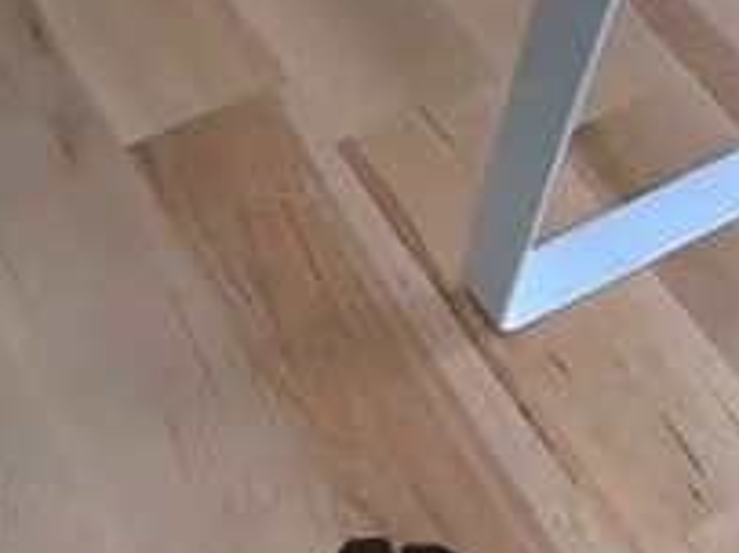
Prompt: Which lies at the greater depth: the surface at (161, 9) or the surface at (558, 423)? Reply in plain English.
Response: That would be the surface at (161, 9).

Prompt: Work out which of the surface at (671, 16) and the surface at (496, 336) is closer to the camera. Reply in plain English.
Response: The surface at (496, 336) sits closer.

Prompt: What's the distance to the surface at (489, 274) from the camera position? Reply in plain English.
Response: Close to 9.7 in.

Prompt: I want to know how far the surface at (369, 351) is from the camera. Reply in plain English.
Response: Roughly 10.0 in from the viewpoint.

